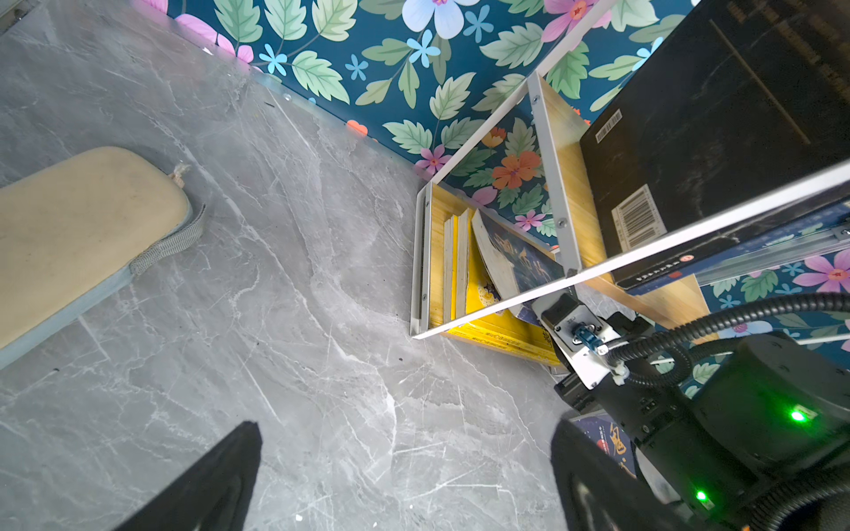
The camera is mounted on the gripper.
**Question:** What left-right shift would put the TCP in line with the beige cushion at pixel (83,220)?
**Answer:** Left by 20.3 centimetres

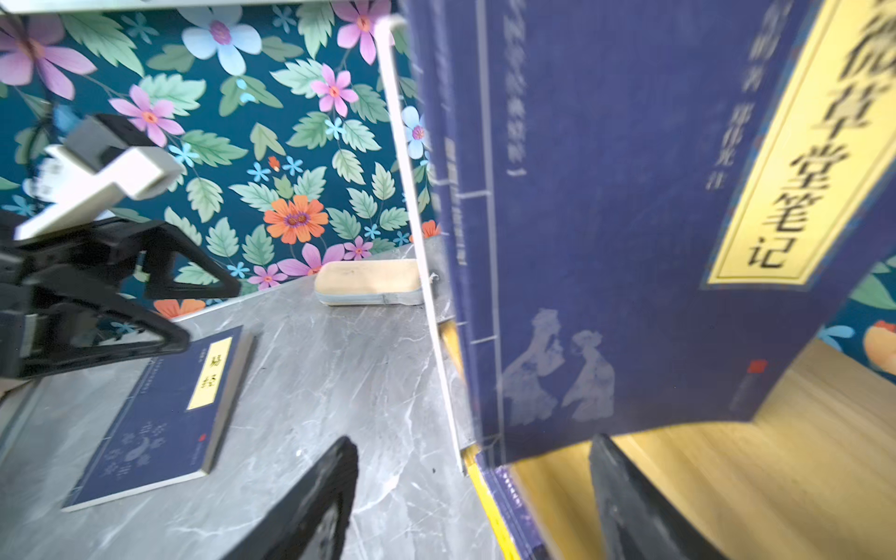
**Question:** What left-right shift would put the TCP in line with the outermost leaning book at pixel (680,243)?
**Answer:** Right by 6.9 centimetres

